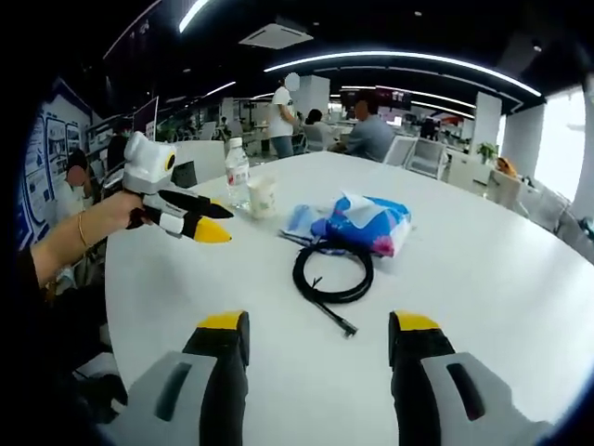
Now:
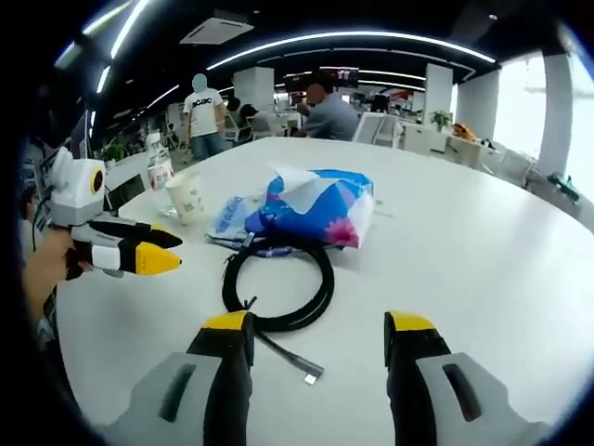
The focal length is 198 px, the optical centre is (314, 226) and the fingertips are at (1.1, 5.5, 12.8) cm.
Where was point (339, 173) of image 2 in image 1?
[388, 203]
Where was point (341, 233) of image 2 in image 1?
[383, 246]
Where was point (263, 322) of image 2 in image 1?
[322, 294]
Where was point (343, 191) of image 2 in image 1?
[390, 217]
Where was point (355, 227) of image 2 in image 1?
[394, 243]
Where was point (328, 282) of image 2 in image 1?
[369, 277]
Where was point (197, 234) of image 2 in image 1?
[268, 228]
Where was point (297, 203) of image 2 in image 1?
[356, 220]
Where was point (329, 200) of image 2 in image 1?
[379, 222]
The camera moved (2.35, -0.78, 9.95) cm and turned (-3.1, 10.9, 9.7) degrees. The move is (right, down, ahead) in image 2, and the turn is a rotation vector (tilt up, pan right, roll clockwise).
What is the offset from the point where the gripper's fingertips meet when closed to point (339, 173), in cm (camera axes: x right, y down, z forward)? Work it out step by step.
Same point in image 1: (388, 203)
Lens distortion: too large to triangulate
Depth ≈ 23.7 cm
Right of the camera ≈ 3.0 cm
Down from the camera ≈ -6.6 cm
Offset = (right, down, depth) - fingertips = (3.0, -6.6, 23.7) - (1.1, 5.5, 12.8) = (1.9, -12.1, 10.9) cm
Would the fingertips close on that exact spot? no
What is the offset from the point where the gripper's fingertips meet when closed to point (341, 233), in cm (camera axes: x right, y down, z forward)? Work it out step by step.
Same point in image 1: (383, 246)
Lens distortion: small
Without the rotation = (383, 246) rotated by (3.1, -10.9, -9.7) degrees = (344, 226)
Shift in y = 226 - 233 = -7 px, too small to triangulate
Depth ≈ 21.1 cm
Right of the camera = (x - centre x) * depth / focal length = (341 - 314) * 21.1 / 198 = 2.9 cm
Down from the camera = (y - centre y) * depth / focal length = (233 - 226) * 21.1 / 198 = 0.7 cm
Offset = (right, down, depth) - fingertips = (2.9, 0.7, 21.1) - (1.1, 5.5, 12.8) = (1.8, -4.8, 8.3) cm
Would the fingertips close on that exact spot? no
